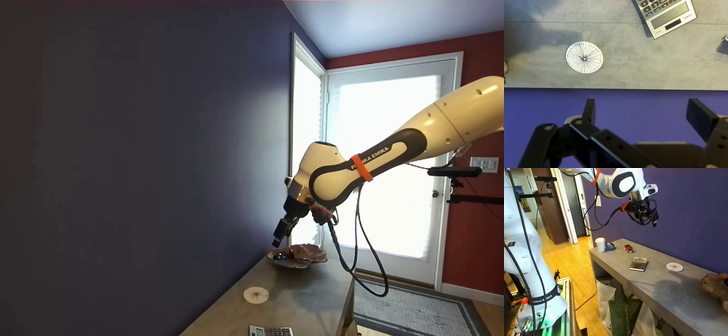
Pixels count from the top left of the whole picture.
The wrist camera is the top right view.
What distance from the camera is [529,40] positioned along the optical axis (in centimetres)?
44.3

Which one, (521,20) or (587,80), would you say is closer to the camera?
(521,20)

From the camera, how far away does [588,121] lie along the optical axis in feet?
0.38

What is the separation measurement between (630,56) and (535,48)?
0.858 feet

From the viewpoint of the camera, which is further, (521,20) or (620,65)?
(620,65)

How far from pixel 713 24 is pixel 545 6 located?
397mm

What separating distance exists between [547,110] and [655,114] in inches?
13.48

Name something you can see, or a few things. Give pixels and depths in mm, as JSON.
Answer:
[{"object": "disc", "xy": [584, 57], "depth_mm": 473}]

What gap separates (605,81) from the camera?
546 millimetres

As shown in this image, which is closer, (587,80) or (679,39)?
(679,39)

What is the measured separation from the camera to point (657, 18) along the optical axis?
1.287ft

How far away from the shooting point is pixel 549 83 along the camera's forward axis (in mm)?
551

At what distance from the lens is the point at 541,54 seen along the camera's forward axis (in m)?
0.47

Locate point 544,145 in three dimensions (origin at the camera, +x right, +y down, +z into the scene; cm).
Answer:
(-3.9, 3.3, 9.0)

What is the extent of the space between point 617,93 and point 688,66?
9.25 inches

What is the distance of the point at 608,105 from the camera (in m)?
0.56

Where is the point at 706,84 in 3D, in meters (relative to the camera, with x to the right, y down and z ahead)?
(0.289, 0.002, 0.561)

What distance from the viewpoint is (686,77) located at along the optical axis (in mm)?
540
